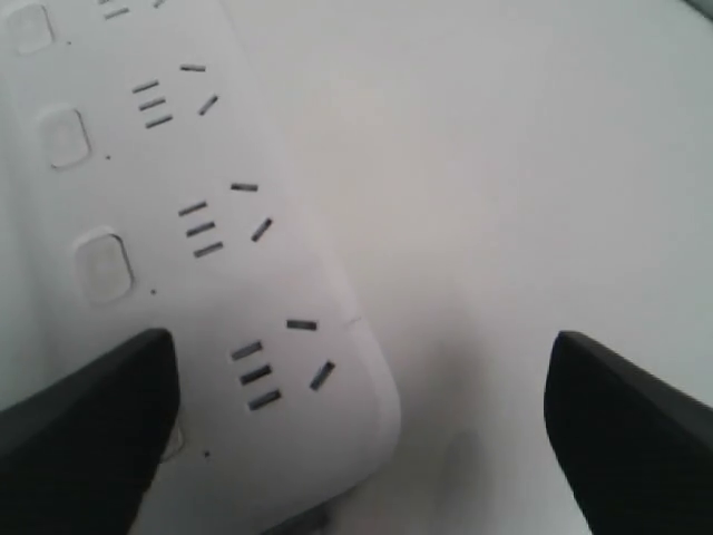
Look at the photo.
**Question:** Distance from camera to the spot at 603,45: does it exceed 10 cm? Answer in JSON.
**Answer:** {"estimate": true}

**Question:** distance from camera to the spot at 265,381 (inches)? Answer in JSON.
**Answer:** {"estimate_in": 5.1}

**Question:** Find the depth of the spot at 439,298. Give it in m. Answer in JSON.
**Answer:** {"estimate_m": 0.170}

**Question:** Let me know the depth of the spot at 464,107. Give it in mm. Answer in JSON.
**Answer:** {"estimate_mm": 190}

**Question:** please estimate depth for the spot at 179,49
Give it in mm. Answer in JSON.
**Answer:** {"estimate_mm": 164}

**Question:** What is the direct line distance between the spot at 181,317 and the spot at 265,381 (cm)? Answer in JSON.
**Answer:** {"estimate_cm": 2.7}

